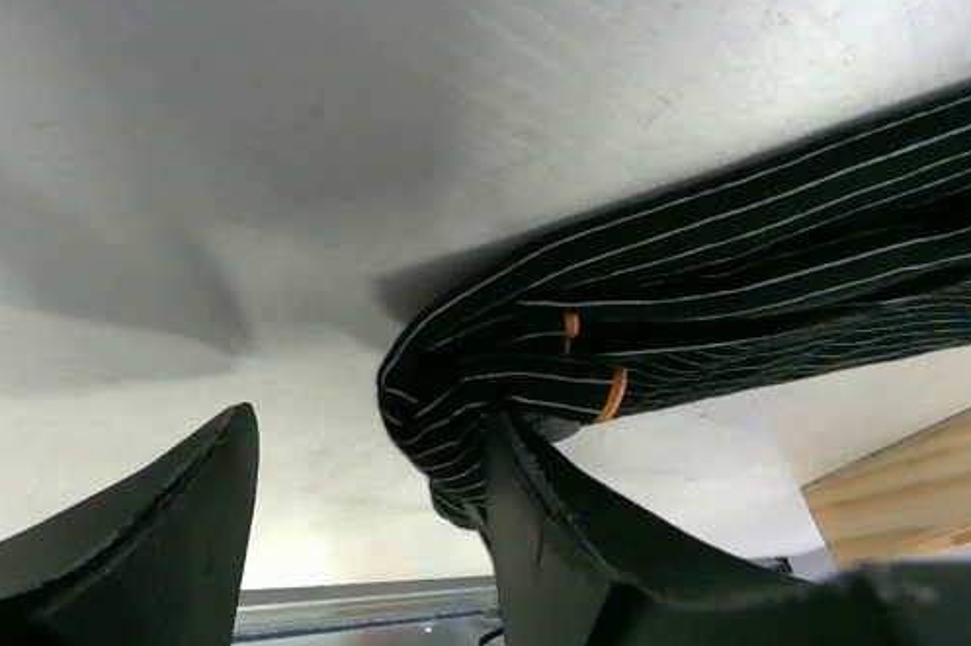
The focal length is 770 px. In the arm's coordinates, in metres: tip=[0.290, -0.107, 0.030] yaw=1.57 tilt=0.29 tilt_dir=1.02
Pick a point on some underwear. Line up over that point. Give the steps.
Underwear: pixel (716, 285)
Going straight down, the gripper lands at: (351, 331)
Gap right in the picture ≈ 0.074 m
Gap up in the picture ≈ 0.007 m
Picture right, in the arm's axes = (cos(yaw), sin(yaw)) = (cos(1.57), sin(1.57)) = (0.001, 1.000)
Picture up, in the arm's axes = (-sin(yaw), cos(yaw)) = (-1.000, 0.001)
Move = gap right × picture right + gap up × picture up = 0.074 × (0.001, 1.000) + 0.007 × (-1.000, 0.001) = (-0.007, 0.074) m
Goal = tip + move = (0.290, -0.107) + (-0.007, 0.074) = (0.283, -0.033) m
Length of the move = √((-0.007)² + 0.074²) = 0.074 m
Lined up to begin with (within 0.02 m)? 0.074 ≥ 0.02, so no
